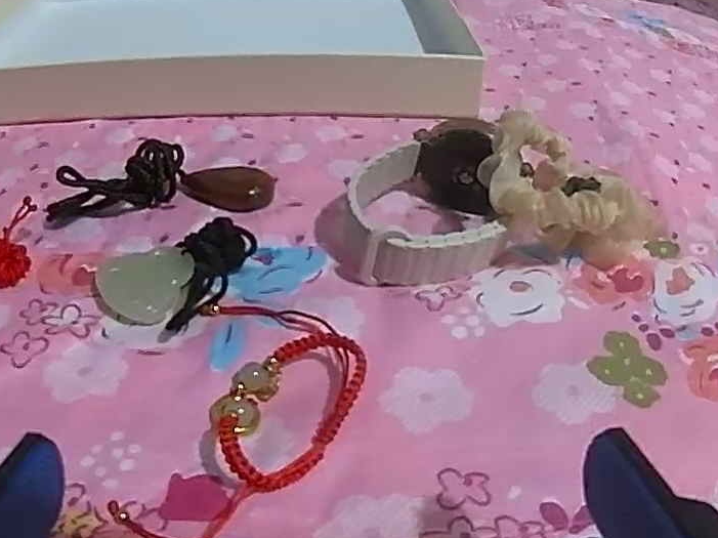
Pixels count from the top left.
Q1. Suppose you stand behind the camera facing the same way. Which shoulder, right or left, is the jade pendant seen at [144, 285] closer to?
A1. left

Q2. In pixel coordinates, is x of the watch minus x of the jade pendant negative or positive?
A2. positive

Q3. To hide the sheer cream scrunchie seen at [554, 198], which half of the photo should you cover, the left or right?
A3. right

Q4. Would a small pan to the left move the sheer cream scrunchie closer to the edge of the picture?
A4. yes

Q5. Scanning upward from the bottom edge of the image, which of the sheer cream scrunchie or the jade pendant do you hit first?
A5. the jade pendant

